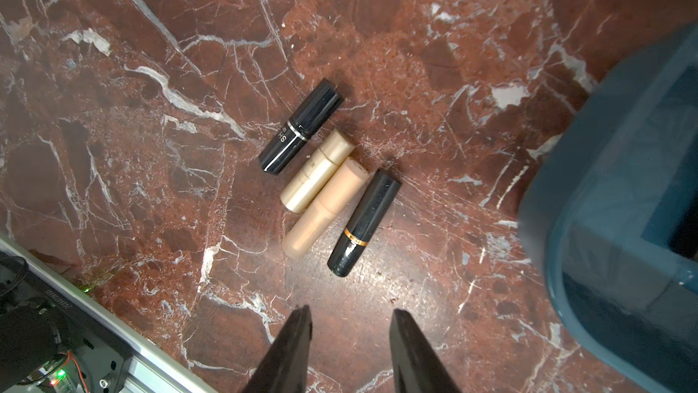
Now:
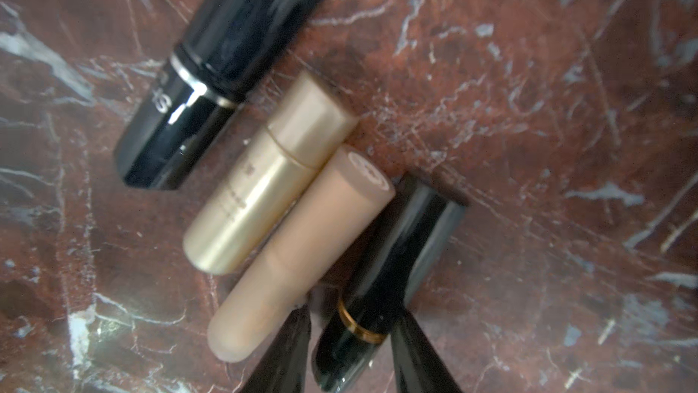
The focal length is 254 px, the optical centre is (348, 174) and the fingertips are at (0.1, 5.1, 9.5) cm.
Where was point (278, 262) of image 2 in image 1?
[320, 205]
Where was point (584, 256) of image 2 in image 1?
[462, 211]
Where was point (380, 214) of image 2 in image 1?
[366, 186]
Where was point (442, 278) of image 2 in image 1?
[397, 224]
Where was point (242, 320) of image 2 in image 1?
[302, 235]
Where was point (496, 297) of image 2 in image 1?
[424, 235]
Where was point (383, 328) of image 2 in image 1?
[365, 239]
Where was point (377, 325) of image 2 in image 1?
[362, 237]
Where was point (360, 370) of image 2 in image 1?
[355, 261]
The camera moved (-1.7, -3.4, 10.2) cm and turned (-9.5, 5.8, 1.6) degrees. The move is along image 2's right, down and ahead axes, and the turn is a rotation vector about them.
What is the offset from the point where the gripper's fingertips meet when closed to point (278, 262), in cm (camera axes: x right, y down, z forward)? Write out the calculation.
Match in image 1: (320, 205)
Lens distortion: small
Without the rotation = (320, 205) rotated by (9.5, -5.8, -1.6) degrees = (294, 164)
Shift in y = 164 - 262 = -98 px
Pixels from centre = 164 - 174 = -10 px
Depth = (focal length * move down - pixels from centre * move ahead) / shift = (254 * (-3.4) - (-10) * 10.2) / (-98) = (-863.6 - (-102)) / (-98) = -761.6 / (-98) = 7.8 cm
Right of the camera: about -2.2 cm
Down from the camera: about 2.5 cm
Offset = (right, down, depth) - fingertips = (-2.2, 2.5, 7.8) - (0.1, 5.1, 9.5) = (-2.3, -2.6, -1.7) cm
Would the fingertips close on that exact spot? no
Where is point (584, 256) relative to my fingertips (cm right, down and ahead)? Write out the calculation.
Match in image 1: (462, 211)
Lens distortion: small
Without the rotation = (462, 211) rotated by (9.5, -5.8, -1.6) degrees = (432, 165)
Shift in x = 432 - 584 = -152 px
Pixels from centre = 432 - 348 = 84 px
Depth = (focal length * move right - pixels from centre * move ahead) / shift = (254 * (-1.7) - 84 * 10.2) / (-152) = (-431.8 - 856.8) / (-152) = -1288.6 / (-152) = 8.5 cm
Right of the camera = (x - centre x) * depth / focal length = (584 - 348) * 8.5 / 254 = 7.9 cm
Down from the camera = (y - centre y) * depth / focal length = (256 - 174) * 8.5 / 254 = 2.7 cm
Offset = (right, down, depth) - fingertips = (7.9, 2.7, 8.5) - (0.1, 5.1, 9.5) = (7.8, -2.4, -1.0) cm
Would the fingertips close on that exact spot? no
